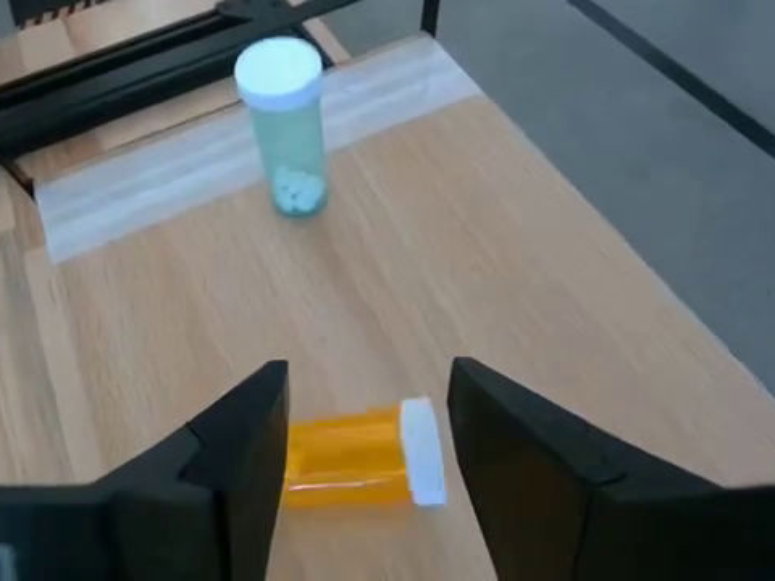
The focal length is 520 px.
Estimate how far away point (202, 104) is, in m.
0.461
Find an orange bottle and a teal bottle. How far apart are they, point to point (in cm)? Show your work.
Orange bottle: at (354, 452), depth ≈ 14.6 cm
Teal bottle: at (281, 120), depth ≈ 16.4 cm
Offset across the image ≈ 10.1 cm
Depth offset = 16.4 − 14.6 = 1.8 cm
Distance = √(offset across the image² + depth offset²) = √(10.1² + 1.8²) = 10.3 cm
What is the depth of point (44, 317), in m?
0.363
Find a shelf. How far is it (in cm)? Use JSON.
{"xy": [477, 242], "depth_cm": 19.4}
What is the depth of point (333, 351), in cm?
17.6
